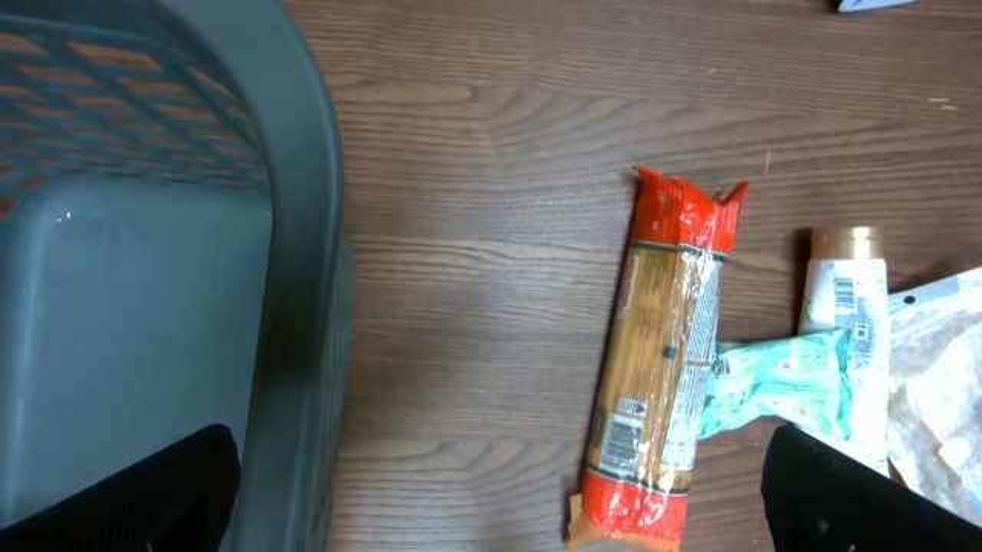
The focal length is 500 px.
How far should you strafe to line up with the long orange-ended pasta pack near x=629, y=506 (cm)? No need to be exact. Maybe 10cm right.
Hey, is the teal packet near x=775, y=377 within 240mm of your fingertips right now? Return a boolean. false
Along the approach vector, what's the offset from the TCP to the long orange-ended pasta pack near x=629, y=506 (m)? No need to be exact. 0.19m in the pointing direction.
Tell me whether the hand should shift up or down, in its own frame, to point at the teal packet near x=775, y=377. It's down.
